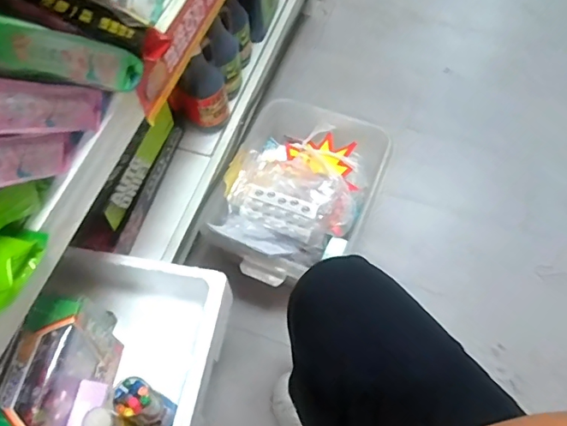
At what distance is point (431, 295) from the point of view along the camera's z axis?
1.012 meters

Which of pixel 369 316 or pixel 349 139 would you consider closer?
pixel 369 316

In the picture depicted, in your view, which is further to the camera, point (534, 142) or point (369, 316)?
point (534, 142)

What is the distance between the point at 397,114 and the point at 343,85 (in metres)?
0.157

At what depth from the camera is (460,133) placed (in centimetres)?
124.3

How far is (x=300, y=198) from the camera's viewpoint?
911 millimetres

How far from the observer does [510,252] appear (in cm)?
101.1

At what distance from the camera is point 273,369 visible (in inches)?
37.09

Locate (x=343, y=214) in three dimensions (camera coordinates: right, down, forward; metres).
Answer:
(0.114, 0.003, 0.947)

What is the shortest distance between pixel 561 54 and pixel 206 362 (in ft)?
3.922

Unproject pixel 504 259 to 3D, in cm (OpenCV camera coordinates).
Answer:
(44.8, 9.4, 100.9)

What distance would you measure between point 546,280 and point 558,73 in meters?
0.610

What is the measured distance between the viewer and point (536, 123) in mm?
1233

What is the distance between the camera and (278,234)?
920mm

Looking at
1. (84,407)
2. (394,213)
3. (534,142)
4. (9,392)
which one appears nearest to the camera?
(9,392)

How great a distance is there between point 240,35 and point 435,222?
0.558 meters

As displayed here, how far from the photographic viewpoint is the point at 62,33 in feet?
1.464

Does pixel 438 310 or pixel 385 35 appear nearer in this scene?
pixel 438 310

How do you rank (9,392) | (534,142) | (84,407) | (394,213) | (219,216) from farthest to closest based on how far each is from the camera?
(534,142), (394,213), (219,216), (84,407), (9,392)

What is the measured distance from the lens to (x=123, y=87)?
0.562m

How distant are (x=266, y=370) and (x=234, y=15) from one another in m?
0.685

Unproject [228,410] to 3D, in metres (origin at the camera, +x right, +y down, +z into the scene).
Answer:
(-0.099, 0.351, 0.879)

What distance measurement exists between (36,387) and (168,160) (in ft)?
1.571
